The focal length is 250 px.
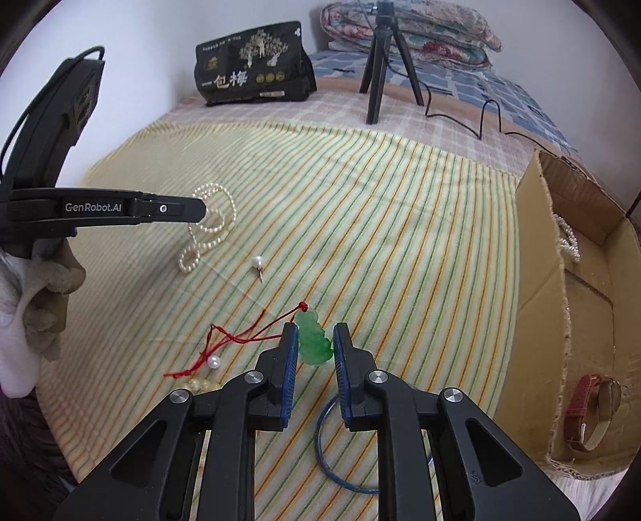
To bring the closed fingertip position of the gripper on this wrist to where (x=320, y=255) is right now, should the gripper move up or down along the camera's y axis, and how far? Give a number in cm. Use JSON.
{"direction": "up", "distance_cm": 4.4}

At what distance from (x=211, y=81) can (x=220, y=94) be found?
37mm

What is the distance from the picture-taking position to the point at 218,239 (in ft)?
0.606

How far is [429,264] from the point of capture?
0.510ft

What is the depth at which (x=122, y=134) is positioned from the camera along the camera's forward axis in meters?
0.349

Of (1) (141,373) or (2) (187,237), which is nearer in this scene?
(1) (141,373)

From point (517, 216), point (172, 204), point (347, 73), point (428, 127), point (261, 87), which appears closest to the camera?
point (172, 204)

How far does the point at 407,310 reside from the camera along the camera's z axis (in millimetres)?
141

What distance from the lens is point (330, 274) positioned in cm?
15.9

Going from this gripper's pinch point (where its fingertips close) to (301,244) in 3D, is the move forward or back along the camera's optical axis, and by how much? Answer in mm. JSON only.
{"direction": "forward", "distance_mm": 45}

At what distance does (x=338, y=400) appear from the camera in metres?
0.119

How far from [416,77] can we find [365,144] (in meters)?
0.192

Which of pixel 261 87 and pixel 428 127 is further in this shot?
pixel 261 87

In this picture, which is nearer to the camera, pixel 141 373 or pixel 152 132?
pixel 141 373

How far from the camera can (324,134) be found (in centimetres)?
25.8

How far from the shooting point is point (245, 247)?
177mm

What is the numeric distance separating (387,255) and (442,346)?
71 millimetres

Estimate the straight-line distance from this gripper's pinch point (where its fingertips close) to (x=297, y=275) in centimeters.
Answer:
4.6

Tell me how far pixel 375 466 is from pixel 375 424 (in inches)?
2.56

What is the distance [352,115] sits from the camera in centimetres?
29.3

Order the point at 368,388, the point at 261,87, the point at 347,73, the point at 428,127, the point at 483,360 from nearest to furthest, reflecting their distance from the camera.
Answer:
1. the point at 368,388
2. the point at 483,360
3. the point at 428,127
4. the point at 261,87
5. the point at 347,73

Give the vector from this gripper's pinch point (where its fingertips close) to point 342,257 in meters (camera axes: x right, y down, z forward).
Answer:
(0.017, -0.043, 0.036)

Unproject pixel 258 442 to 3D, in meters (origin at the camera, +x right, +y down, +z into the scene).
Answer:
(-0.032, 0.097, 0.109)

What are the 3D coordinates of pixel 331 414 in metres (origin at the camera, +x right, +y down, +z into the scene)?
(0.009, 0.079, 0.115)

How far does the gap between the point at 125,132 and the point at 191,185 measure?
36.4cm

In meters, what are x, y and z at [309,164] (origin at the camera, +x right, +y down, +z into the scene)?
(-0.006, -0.099, 0.225)

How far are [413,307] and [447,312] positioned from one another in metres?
0.023
